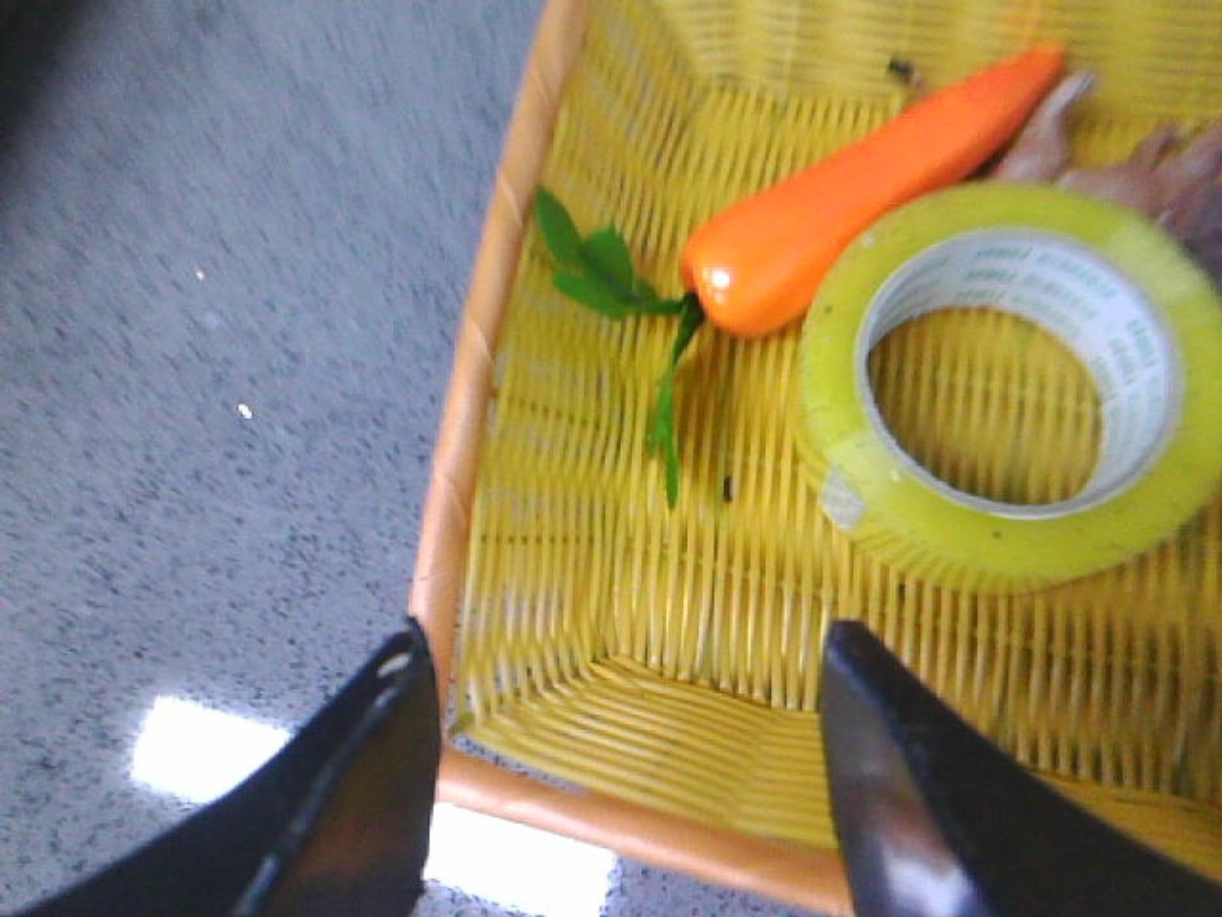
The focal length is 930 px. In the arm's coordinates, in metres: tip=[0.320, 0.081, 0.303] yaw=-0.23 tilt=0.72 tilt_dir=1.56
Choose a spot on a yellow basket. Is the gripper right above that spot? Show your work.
Yellow basket: pixel (634, 654)
Spot straight below the gripper: (724, 729)
Gap right in the image: about -0.028 m
Gap up in the image: about 0.023 m
Image right, in the arm's axes = (cos(yaw), sin(yaw)) = (cos(-0.23), sin(-0.23)) = (0.974, -0.228)
Image up, in the arm's axes = (-sin(yaw), cos(yaw)) = (0.228, 0.974)
Move = gap right * image right + gap up * image up = -0.028 * (0.974, -0.228) + 0.023 * (0.228, 0.974) = (-0.022, 0.029) m
Goal = tip + move = (0.320, 0.081) + (-0.022, 0.029) = (0.298, 0.110) m
Distance to move = sqrt((-0.022)^2 + 0.029^2) = 0.036 m
Lined up (within 0.02 m)? 0.036 >= 0.02, so no
